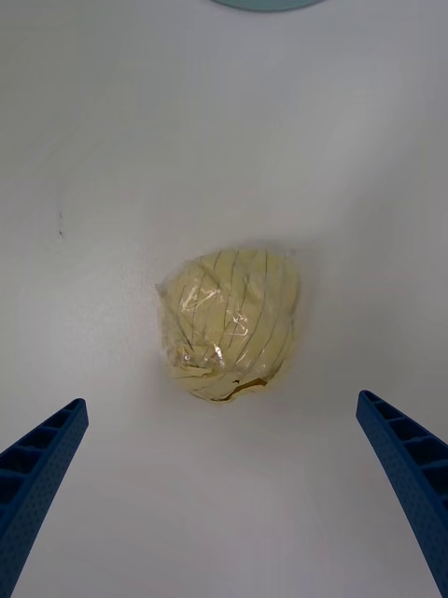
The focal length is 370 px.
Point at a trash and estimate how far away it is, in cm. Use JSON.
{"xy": [232, 322], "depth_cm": 13.8}
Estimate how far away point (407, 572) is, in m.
0.207
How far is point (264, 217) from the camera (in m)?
0.193
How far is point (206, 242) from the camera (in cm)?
19.3
